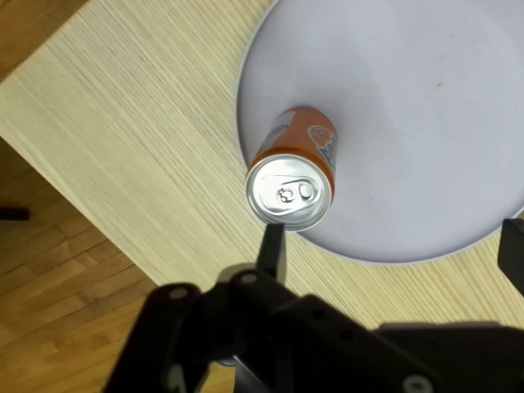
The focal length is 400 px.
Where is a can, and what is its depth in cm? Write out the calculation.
Pixel: (291, 170)
Edges: (249, 167), (334, 170)
Span in the image = √((334 − 249)² + (170 − 167)²) = 85 px
Actual span ≈ 5.2 cm
Depth = focal length × actual span ÷ span in the image = 400 × 5.2 ÷ 85 = 24.5 cm
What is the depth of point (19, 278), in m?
1.342
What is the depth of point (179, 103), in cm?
33.1
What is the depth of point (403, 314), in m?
0.423
